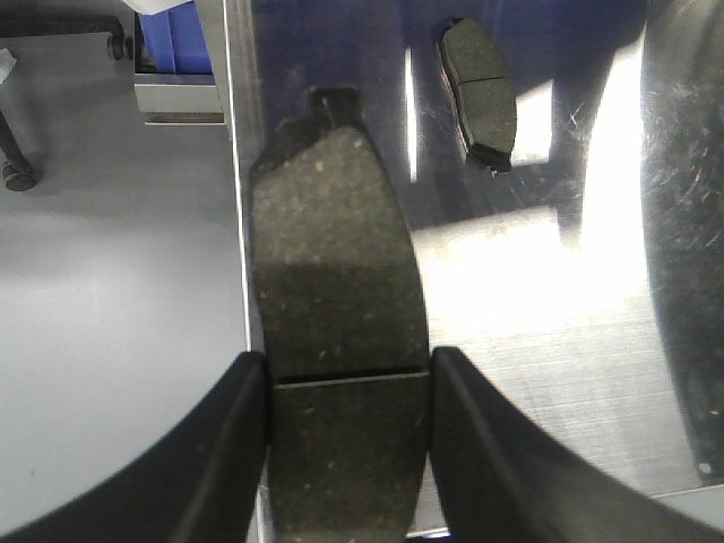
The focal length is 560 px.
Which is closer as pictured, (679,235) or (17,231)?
(679,235)

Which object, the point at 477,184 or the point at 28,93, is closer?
the point at 477,184

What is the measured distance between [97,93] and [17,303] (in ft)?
1.626

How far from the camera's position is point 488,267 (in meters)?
0.320

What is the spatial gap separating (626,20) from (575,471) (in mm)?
397

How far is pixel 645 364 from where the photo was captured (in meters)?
0.306

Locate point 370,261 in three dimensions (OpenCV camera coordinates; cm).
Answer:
(0.4, 0.3, 10.9)

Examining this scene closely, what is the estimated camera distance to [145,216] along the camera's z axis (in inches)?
46.33

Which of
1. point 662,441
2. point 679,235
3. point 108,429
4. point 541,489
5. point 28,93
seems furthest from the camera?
point 28,93

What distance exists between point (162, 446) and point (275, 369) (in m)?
0.031

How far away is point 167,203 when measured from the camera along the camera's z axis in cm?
119.4

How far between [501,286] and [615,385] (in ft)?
0.254

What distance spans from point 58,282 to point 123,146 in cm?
32.3

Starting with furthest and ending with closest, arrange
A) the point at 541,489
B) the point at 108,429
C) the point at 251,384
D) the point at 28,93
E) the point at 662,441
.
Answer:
the point at 28,93 > the point at 108,429 > the point at 662,441 > the point at 251,384 > the point at 541,489

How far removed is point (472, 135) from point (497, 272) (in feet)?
0.276

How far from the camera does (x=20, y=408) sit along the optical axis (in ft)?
3.357

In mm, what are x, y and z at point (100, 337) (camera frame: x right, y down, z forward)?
(-477, 169, 1081)

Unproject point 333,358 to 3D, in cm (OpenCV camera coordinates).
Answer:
(-0.3, 2.1, 10.9)

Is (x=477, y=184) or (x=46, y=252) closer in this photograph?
(x=477, y=184)

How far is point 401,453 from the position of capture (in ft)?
0.372

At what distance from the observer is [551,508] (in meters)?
0.064

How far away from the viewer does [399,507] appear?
117mm

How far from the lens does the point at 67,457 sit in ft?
3.298
